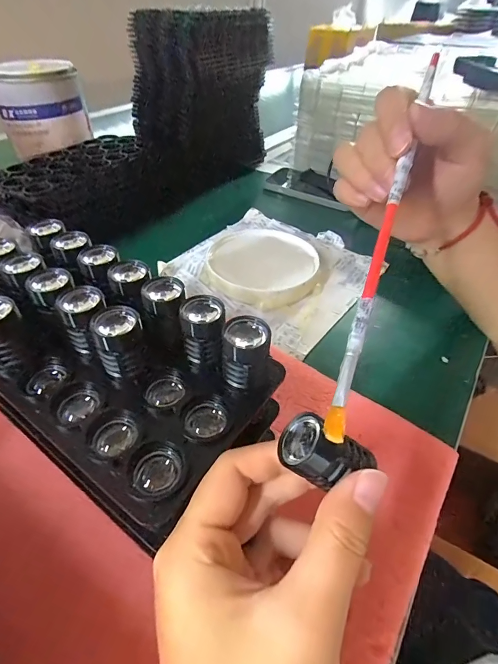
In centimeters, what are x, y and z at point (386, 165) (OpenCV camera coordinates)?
(7.4, -8.9, 19.5)

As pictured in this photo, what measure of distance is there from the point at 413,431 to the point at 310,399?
0.237 feet

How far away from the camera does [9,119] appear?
0.42 metres

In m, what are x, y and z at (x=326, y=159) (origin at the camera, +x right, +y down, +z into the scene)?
(0.121, -0.269, 0.562)

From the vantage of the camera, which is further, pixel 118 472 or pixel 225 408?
pixel 225 408

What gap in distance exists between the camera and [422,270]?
309mm

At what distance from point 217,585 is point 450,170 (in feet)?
0.80

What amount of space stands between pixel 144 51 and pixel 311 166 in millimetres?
281

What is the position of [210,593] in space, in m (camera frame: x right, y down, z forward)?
(-0.013, 0.086, 0.116)

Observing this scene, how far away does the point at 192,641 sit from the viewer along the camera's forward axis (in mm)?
112

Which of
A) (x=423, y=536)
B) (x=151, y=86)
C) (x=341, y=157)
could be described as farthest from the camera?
(x=151, y=86)

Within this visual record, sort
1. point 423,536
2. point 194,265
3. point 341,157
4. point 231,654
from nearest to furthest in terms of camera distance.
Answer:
1. point 231,654
2. point 423,536
3. point 341,157
4. point 194,265

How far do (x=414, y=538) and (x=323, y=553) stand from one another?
0.11m

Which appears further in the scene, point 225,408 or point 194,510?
point 225,408

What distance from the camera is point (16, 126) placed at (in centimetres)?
43.0

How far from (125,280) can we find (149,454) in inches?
3.65

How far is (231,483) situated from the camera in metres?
0.14

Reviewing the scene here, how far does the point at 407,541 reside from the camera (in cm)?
19.7

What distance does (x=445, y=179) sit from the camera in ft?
0.73

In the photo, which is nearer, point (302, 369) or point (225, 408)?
point (225, 408)

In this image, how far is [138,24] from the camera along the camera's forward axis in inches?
16.15

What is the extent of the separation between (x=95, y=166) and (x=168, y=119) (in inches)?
6.37

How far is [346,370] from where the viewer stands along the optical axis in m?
0.14
